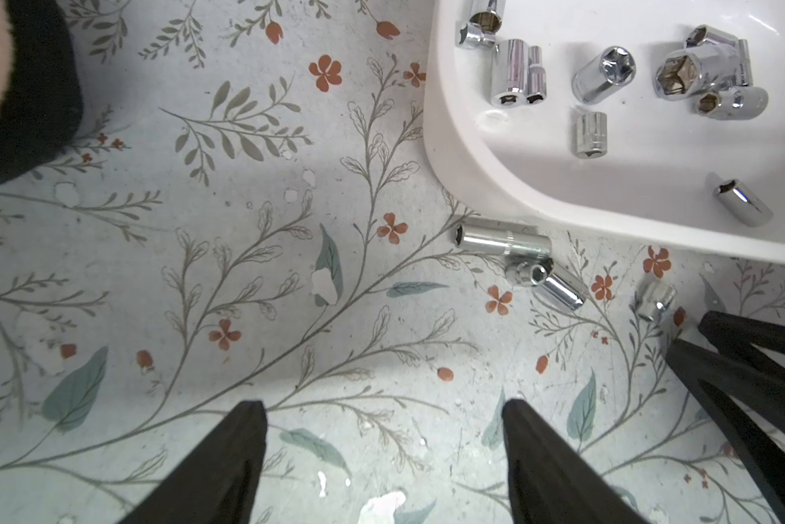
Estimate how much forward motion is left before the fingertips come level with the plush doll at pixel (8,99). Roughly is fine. ~4 cm.
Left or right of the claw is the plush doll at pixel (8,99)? Left.
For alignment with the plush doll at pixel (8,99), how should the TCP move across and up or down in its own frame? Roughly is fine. Left 11 cm, then up 8 cm.
